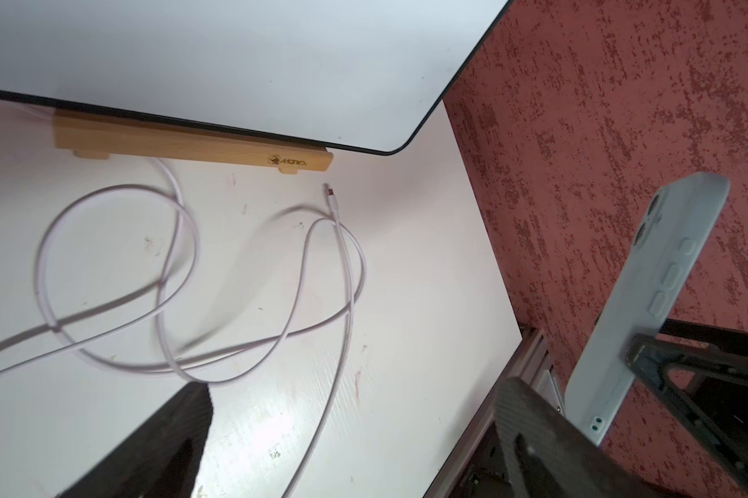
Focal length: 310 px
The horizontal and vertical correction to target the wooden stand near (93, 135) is 15.5 centimeters to the left and 4.4 centimeters up.
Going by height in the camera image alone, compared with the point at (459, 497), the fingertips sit higher.
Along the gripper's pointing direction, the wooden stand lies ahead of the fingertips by 12.5 centimeters.
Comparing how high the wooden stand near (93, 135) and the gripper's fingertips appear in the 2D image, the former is higher.
